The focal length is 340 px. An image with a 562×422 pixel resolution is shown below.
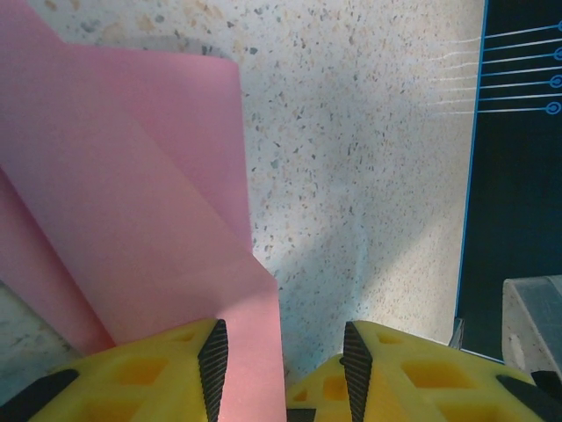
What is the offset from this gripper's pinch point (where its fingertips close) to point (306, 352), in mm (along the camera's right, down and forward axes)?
(11, 35, 72)

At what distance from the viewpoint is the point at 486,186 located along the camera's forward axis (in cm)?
55.2

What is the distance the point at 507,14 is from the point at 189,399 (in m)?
0.65

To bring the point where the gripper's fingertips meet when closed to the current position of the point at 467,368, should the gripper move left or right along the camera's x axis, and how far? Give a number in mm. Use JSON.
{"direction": "right", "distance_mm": 34}

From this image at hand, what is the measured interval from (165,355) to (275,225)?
0.234 ft

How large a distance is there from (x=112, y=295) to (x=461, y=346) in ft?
2.30

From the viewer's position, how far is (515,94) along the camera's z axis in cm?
51.0

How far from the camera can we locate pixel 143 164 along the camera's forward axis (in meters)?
0.08

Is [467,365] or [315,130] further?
[315,130]

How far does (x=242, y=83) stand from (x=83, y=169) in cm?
5.9

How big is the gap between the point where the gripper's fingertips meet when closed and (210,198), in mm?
44

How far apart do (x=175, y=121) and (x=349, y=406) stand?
0.389ft

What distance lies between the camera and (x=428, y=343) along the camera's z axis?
7.4cm

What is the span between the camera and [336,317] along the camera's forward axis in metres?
0.19

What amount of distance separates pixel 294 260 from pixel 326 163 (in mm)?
47

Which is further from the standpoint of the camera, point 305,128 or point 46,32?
point 305,128

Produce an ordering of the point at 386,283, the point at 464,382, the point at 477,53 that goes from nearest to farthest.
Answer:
1. the point at 464,382
2. the point at 386,283
3. the point at 477,53

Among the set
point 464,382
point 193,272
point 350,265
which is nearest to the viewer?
point 464,382

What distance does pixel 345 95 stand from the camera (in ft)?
0.55

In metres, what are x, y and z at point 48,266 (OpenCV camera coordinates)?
(-0.048, 0.012, 0.070)

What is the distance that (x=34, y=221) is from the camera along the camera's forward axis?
67 millimetres

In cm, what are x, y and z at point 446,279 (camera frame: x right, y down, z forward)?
(21.9, 9.1, 45.0)

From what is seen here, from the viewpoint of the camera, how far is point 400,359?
0.07 m

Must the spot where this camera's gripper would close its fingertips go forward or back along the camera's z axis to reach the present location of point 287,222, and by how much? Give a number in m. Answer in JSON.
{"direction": "forward", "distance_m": 0.046}

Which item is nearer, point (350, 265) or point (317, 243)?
point (317, 243)

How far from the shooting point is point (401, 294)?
11.26 inches

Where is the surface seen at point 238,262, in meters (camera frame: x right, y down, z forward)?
(-0.012, 0.015, 0.098)
